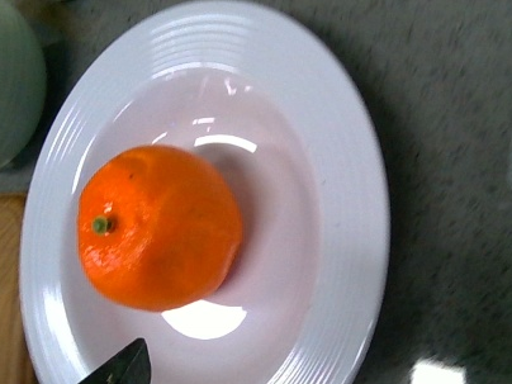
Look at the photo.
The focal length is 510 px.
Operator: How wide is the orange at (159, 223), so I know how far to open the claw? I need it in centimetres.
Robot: 6.9
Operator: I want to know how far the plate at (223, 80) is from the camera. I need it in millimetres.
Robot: 241
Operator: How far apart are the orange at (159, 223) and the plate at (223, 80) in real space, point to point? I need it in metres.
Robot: 0.084
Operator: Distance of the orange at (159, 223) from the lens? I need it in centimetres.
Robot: 19.9
